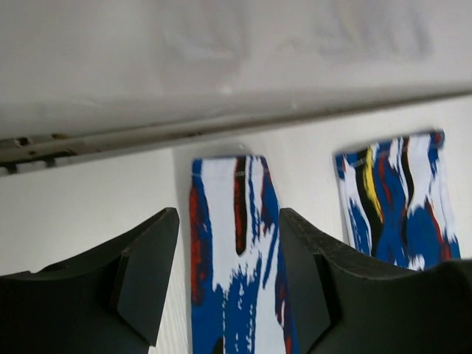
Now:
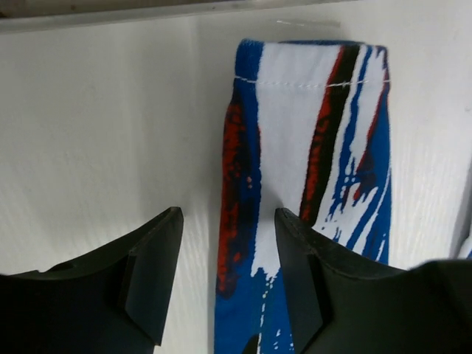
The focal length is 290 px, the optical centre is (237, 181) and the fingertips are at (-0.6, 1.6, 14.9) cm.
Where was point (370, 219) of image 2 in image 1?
[275, 244]
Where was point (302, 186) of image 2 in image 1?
[234, 227]
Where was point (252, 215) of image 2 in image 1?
[209, 247]
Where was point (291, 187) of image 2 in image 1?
[228, 228]
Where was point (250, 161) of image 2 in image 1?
[204, 215]
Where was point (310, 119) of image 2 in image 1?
[230, 190]
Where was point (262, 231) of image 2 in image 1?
[215, 258]
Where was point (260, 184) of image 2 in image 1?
[211, 227]
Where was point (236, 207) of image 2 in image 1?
[198, 243]
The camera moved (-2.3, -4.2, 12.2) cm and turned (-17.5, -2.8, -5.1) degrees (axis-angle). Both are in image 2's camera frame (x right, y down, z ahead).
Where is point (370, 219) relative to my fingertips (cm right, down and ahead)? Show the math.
In image 1: (275, 244)
Lens distortion: small
Without the rotation = (275, 244) rotated by (17.5, 2.8, 5.1) degrees = (287, 158)
Disparity in x = 287 - 370 = -83 px
Pixels from centre = 287 - 237 = 50 px
Depth = (focal length * move right - pixels from centre * move ahead) / disparity = (290 * (-2.3) - 50 * 12.2) / (-83) = (-667 - 610) / (-83) = -1277 / (-83) = 15.4 cm
Right of the camera = (x - centre x) * depth / focal length = (370 - 237) * 15.4 / 290 = 7.1 cm
Down from the camera = (y - centre y) * depth / focal length = (219 - 181) * 15.4 / 290 = 2.0 cm
Offset = (right, down, depth) - fingertips = (7.1, 2.0, 15.4) - (-0.6, 1.6, 14.9) = (7.7, 0.4, 0.5) cm
Would the fingertips close on that exact spot? no
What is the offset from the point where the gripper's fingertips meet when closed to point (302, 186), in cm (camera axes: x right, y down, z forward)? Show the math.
In image 1: (234, 227)
Lens distortion: small
Without the rotation = (234, 227) rotated by (17.5, 2.8, 5.1) degrees = (248, 138)
Disparity in x = 248 - 302 = -54 px
Pixels from centre = 248 - 237 = 11 px
Depth = (focal length * move right - pixels from centre * move ahead) / disparity = (290 * (-2.3) - 11 * 12.2) / (-54) = (-667 - 134.2) / (-54) = -801.2 / (-54) = 14.8 cm
Right of the camera = (x - centre x) * depth / focal length = (302 - 237) * 14.8 / 290 = 3.3 cm
Down from the camera = (y - centre y) * depth / focal length = (186 - 181) * 14.8 / 290 = 0.3 cm
Offset = (right, down, depth) - fingertips = (3.3, 0.3, 14.8) - (-0.6, 1.6, 14.9) = (3.9, -1.3, -0.1) cm
Would the fingertips close on that exact spot? maybe
